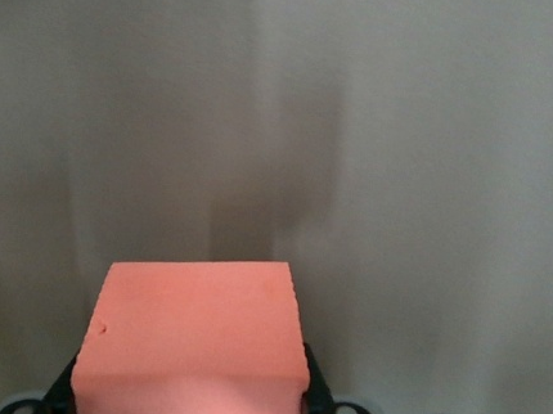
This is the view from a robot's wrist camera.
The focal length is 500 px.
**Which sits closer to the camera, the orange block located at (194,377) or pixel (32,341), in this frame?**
the orange block located at (194,377)

